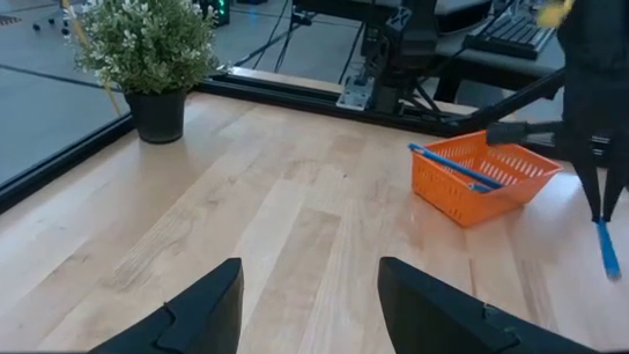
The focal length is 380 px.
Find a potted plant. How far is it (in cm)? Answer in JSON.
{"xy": [145, 51], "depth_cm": 43.1}
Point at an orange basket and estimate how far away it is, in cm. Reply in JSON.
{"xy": [504, 162], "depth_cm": 50.0}
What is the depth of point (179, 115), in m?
0.53
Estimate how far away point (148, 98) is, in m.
0.49
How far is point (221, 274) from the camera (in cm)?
9.3
